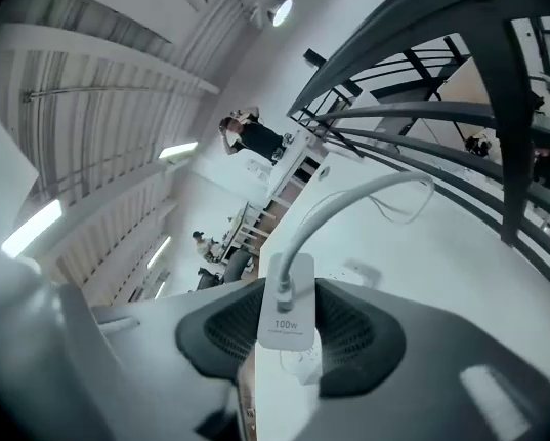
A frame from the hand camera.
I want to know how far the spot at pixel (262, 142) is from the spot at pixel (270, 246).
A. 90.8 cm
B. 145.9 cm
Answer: B
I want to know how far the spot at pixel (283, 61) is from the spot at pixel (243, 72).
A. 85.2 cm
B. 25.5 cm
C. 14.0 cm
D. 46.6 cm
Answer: A
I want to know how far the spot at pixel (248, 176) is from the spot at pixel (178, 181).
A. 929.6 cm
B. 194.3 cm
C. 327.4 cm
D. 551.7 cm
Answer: B
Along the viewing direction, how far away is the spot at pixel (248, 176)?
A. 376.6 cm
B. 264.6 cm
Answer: A
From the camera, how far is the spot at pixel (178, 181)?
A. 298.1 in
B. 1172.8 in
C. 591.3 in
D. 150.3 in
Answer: D
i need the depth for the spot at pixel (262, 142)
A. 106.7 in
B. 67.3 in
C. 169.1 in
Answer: B
